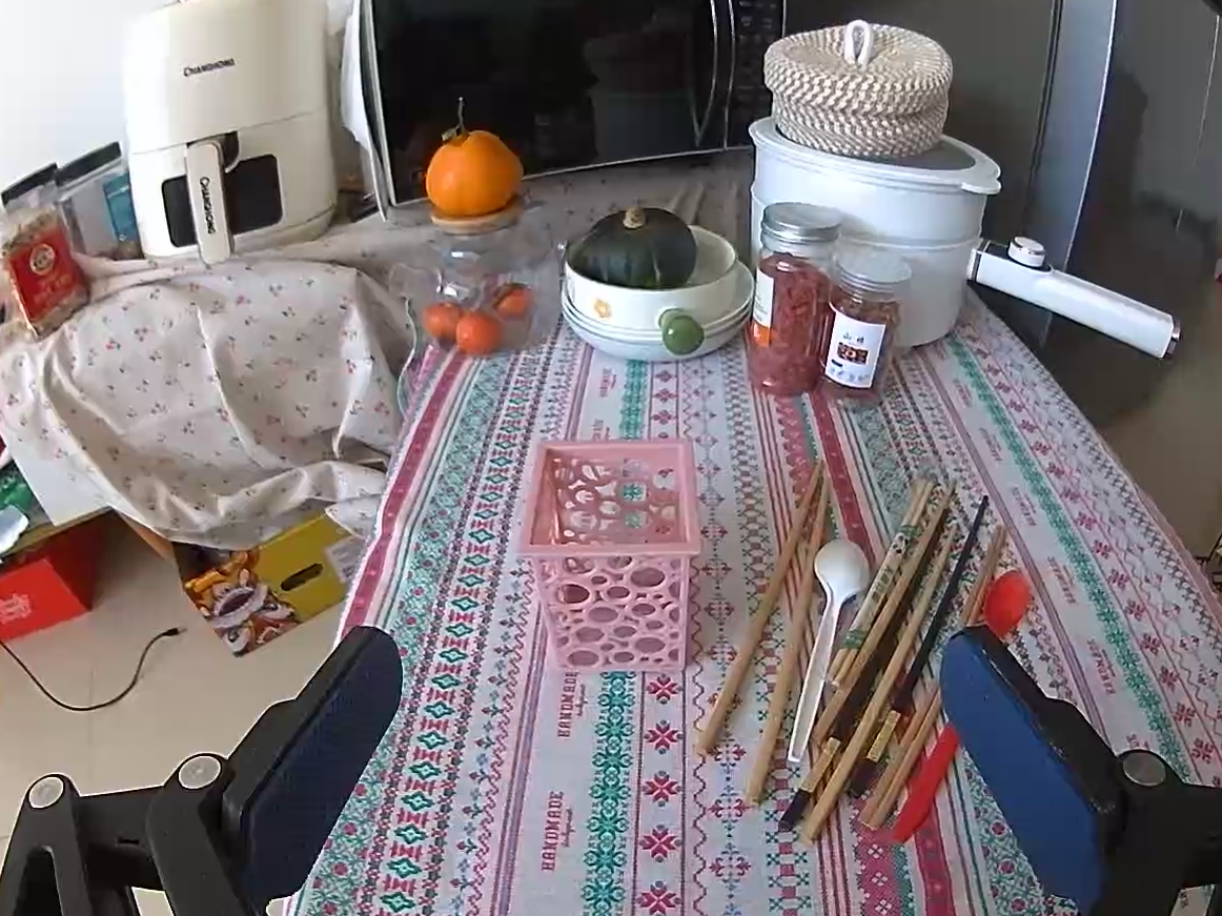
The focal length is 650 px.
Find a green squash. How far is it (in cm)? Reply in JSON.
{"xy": [638, 247], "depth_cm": 51.3}
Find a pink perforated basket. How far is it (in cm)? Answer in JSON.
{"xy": [603, 593], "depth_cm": 28.3}
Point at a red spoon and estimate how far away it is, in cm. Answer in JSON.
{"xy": [1006, 603], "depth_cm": 34.5}
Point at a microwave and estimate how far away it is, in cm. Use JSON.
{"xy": [597, 47], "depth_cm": 55.2}
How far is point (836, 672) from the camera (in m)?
0.316
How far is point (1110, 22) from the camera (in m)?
0.428
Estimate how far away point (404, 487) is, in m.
0.426
